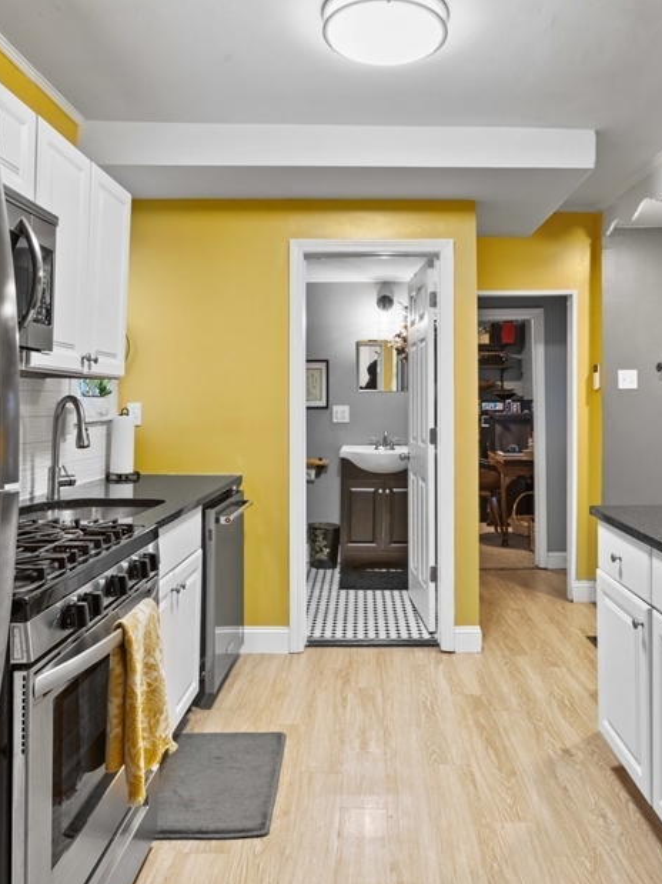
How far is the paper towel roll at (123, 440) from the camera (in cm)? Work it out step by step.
Opposite edges: (123, 414), (121, 474)
Physical size: about 27.7 cm
Size in the image = sqrt((123 - 121)^2 + (474 - 414)^2) = 60 px
Focal length: about 700 px
Depth = focal length * physical size / size in the image = 700 * 27.7 / 60 = 323.2 cm
